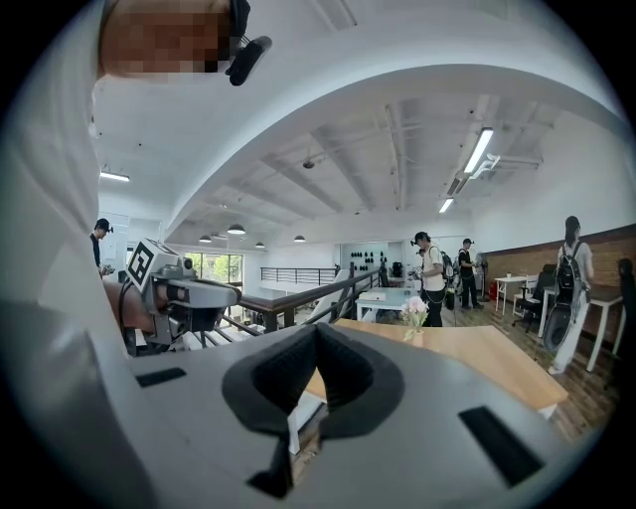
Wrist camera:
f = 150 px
(1) Answer this for the image: the small flower vase at (411, 316) closer to the camera than the spot at (332, 238)? True or false?
Solution: true
(2) Answer this for the image: the spot at (406, 297) closer to the camera than the spot at (387, 218)? True or false?
Solution: true
(3) Answer this for the image: the spot at (350, 134) closer to the camera than the spot at (397, 202)? True or false?
Solution: true
